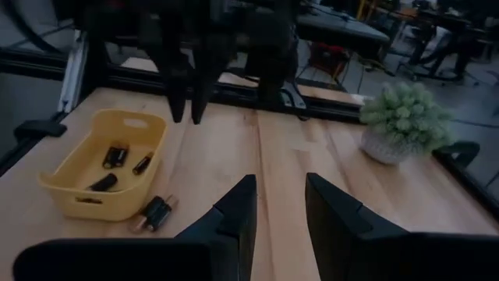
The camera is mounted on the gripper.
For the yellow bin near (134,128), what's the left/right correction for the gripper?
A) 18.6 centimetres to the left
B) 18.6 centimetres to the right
A) 18.6 centimetres to the left
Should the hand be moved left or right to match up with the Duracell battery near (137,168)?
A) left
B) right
A) left
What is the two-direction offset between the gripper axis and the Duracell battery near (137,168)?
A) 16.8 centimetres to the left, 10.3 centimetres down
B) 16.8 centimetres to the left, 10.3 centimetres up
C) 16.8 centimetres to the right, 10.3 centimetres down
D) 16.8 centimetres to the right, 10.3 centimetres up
A) 16.8 centimetres to the left, 10.3 centimetres down
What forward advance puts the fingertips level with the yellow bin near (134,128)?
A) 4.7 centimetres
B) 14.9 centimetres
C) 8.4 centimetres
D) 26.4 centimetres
D) 26.4 centimetres
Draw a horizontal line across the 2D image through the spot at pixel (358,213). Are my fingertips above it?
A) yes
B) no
A) yes
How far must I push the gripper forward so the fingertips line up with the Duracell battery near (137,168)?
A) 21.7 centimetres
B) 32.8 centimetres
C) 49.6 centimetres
A) 21.7 centimetres
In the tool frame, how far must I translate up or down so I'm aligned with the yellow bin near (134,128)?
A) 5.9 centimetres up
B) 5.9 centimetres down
B) 5.9 centimetres down
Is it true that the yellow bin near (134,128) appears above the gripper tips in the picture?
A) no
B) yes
B) yes
